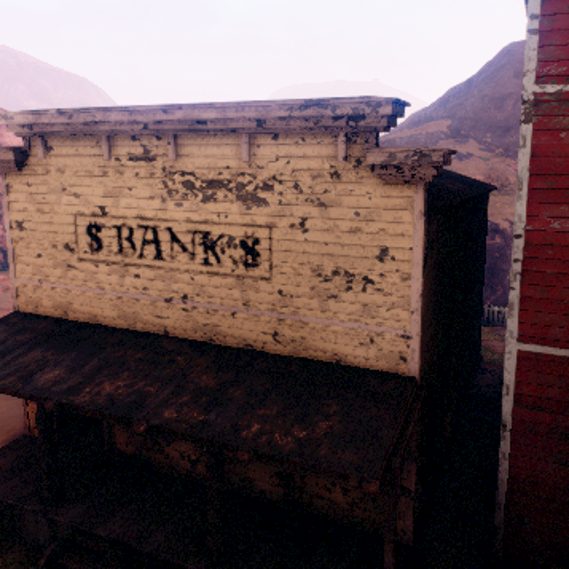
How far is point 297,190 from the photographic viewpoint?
29.9 feet

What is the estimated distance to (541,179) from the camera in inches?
286

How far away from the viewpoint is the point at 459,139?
45.1 metres

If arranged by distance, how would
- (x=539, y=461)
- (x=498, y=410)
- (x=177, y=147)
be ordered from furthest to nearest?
(x=498, y=410)
(x=177, y=147)
(x=539, y=461)

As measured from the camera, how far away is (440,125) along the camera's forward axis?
48319 mm

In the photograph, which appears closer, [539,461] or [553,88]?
[553,88]

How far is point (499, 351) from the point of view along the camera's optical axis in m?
21.3

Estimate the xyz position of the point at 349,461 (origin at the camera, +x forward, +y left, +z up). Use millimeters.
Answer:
(7299, -949, -2457)

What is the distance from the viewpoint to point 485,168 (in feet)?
129

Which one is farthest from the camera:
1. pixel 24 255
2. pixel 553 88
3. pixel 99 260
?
pixel 24 255

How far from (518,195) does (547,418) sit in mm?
3632

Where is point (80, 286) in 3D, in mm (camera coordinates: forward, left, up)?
(12201, 4554, 17)

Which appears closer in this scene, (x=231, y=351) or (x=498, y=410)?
(x=231, y=351)

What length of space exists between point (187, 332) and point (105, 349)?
65.1 inches

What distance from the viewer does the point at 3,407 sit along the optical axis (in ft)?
58.9

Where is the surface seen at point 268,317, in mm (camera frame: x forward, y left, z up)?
(9982, 264, -613)

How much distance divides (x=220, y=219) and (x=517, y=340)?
5811 millimetres

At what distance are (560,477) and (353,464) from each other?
3690 millimetres

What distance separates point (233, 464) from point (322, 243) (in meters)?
5.22

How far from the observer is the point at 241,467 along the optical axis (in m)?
11.1

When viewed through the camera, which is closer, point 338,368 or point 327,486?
point 338,368

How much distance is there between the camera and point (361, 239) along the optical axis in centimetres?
874

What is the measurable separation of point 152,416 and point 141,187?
4.65 metres
